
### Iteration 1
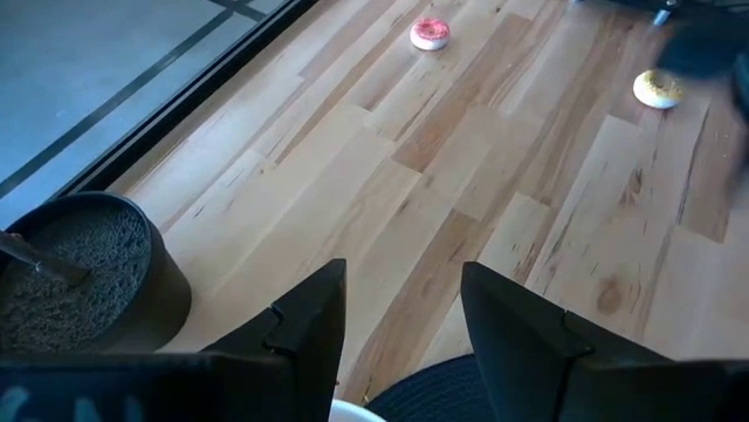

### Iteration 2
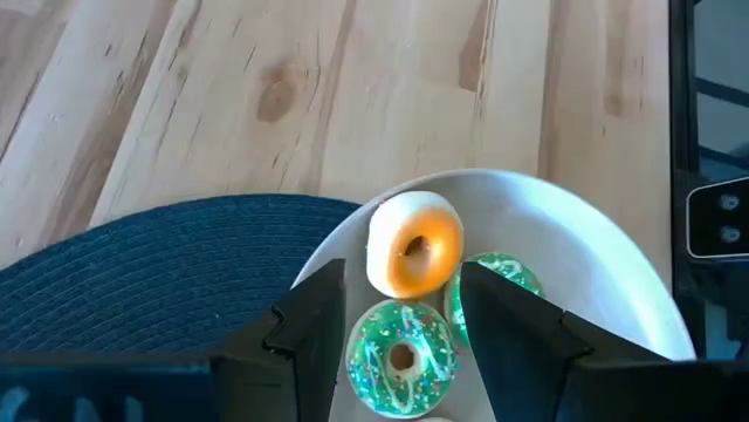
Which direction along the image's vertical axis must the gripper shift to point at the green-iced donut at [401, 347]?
down
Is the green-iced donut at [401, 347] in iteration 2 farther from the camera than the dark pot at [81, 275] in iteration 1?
nope
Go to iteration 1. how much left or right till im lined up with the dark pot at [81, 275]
left: 8.4 in
